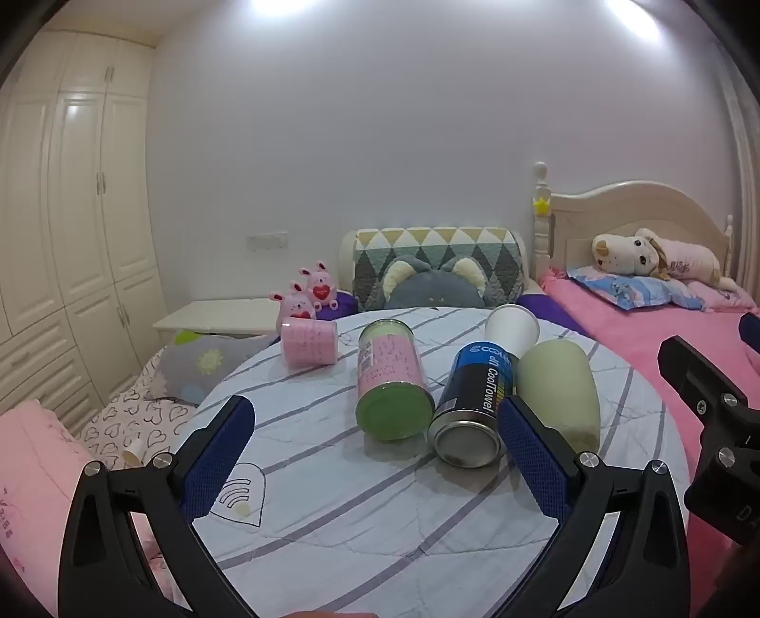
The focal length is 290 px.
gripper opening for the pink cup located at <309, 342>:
7.0 cm
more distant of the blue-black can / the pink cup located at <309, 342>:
the pink cup
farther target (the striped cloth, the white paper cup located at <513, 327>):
the white paper cup
